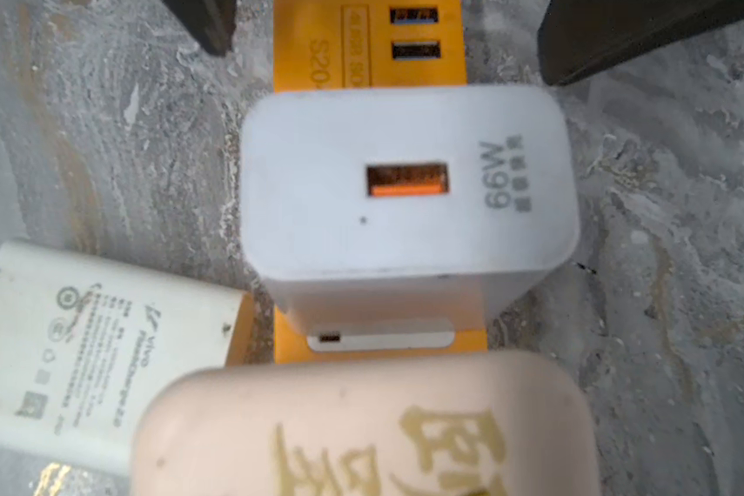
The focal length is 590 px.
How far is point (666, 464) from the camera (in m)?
0.164
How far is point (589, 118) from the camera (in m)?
0.182
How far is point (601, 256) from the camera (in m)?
0.174
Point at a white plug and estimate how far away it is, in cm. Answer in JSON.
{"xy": [408, 200], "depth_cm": 8.2}
